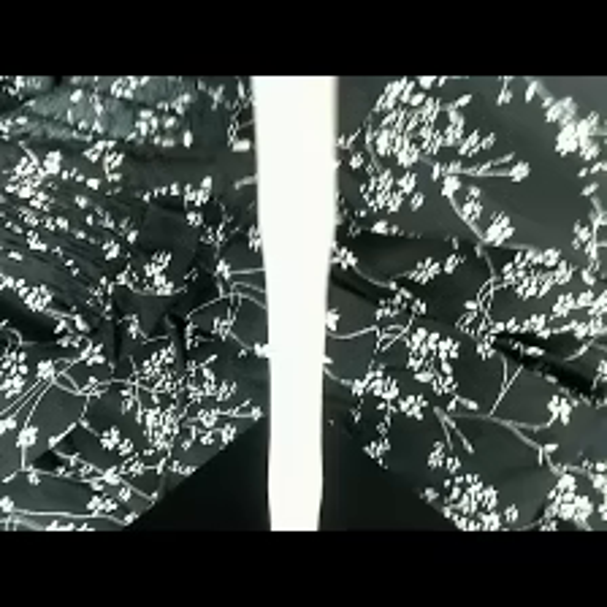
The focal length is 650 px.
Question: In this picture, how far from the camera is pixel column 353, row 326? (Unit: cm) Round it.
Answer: 24 centimetres

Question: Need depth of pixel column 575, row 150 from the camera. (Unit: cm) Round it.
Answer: 23 centimetres

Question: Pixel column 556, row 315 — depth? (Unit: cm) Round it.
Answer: 24 centimetres

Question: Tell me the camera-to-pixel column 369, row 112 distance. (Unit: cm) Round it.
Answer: 24 centimetres

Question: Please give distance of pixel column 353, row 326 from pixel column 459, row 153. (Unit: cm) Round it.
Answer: 7 centimetres

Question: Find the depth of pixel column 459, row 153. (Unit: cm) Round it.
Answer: 24 centimetres

